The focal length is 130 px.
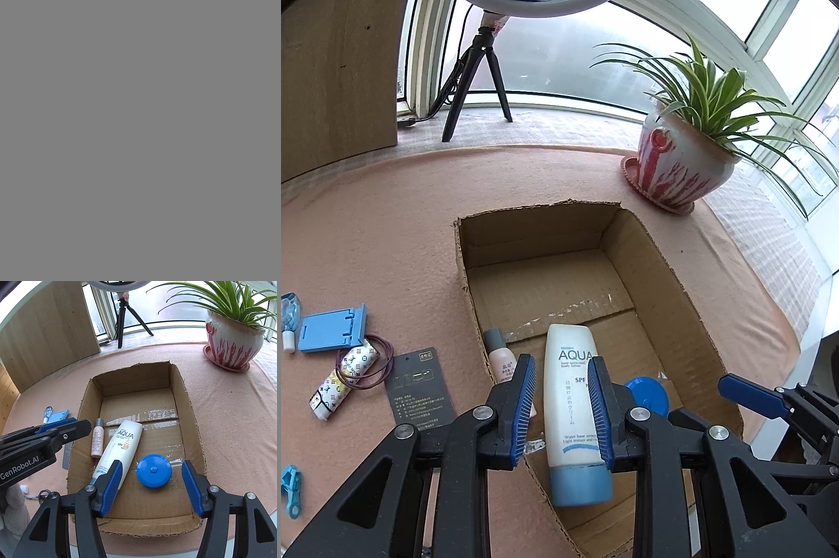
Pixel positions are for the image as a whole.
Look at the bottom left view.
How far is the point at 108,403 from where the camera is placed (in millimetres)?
277

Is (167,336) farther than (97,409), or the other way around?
(167,336)

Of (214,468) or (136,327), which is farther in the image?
(136,327)

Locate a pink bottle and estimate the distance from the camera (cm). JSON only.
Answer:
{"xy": [98, 441], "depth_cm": 21.3}

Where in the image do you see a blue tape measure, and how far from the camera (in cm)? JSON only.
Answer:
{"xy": [154, 470], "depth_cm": 16.9}

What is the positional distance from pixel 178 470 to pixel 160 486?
0.123 feet

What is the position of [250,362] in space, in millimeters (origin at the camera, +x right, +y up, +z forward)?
(356, 198, 279)

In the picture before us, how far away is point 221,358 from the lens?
261 millimetres

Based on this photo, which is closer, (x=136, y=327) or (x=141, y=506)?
(x=141, y=506)

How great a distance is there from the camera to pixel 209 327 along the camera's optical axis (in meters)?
0.217

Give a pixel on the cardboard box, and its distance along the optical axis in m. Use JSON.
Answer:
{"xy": [189, 410], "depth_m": 0.167}

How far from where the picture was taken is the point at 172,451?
0.645 ft

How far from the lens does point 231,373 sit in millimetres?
266

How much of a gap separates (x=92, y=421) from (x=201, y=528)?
25.7cm

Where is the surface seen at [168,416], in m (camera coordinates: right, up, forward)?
(0.053, 0.006, 0.228)

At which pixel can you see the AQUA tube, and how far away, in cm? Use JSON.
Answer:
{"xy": [121, 449], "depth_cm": 18.7}

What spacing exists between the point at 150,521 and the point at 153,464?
3.35 inches

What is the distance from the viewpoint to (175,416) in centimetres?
22.6

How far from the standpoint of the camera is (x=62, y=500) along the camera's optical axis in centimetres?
6.3

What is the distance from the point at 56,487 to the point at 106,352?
0.453 metres

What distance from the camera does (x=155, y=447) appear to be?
0.679 ft
